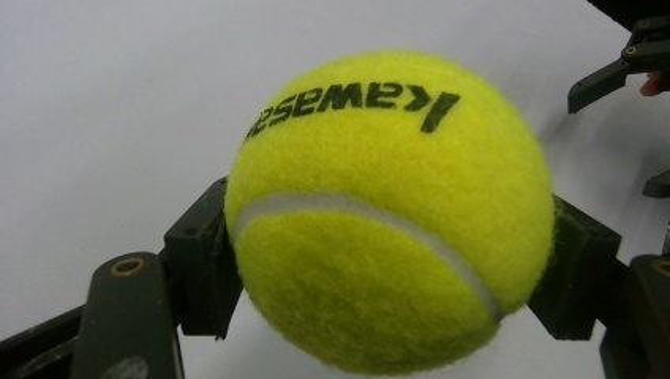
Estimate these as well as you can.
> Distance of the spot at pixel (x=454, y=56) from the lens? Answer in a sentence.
The distance between the camera and the spot at pixel (x=454, y=56) comes out to 29.6 cm.
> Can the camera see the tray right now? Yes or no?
no
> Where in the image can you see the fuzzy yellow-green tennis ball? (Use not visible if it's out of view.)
(x=387, y=210)
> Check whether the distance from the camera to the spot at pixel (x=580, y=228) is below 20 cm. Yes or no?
yes
